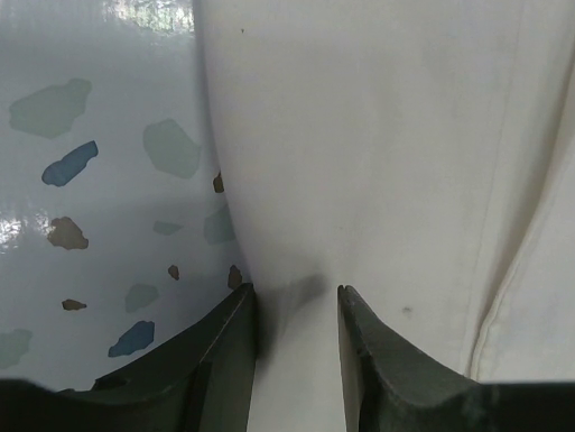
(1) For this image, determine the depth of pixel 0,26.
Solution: Maybe 4 in.
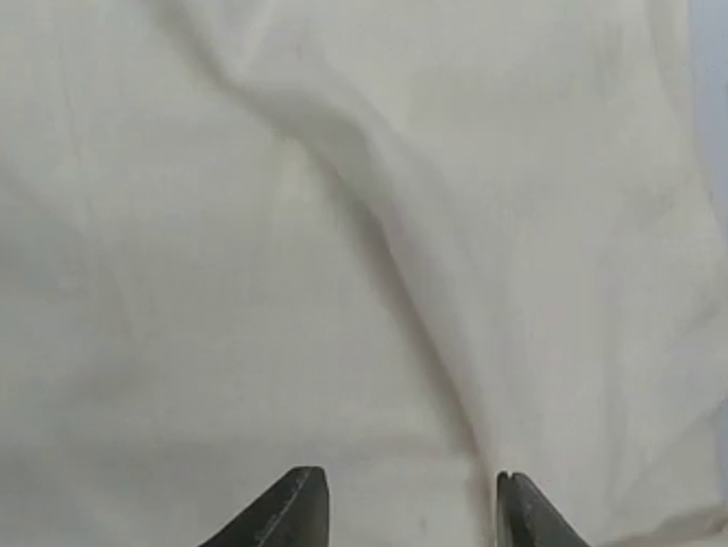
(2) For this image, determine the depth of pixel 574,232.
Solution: Maybe 10 in.
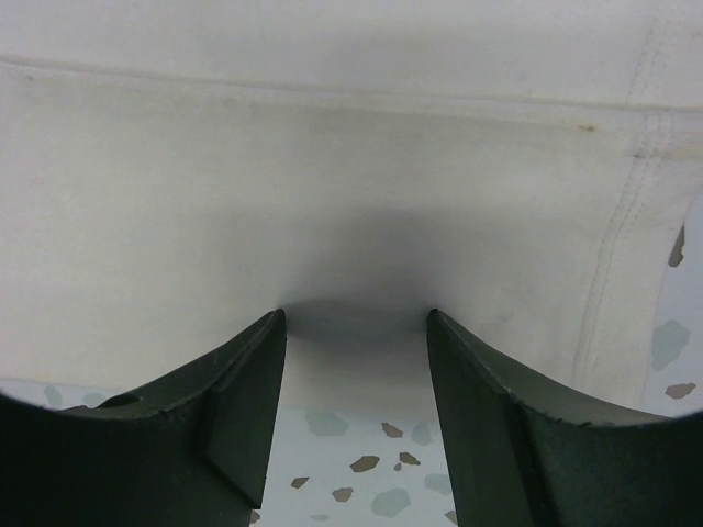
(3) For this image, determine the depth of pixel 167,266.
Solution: Maybe 6 in.
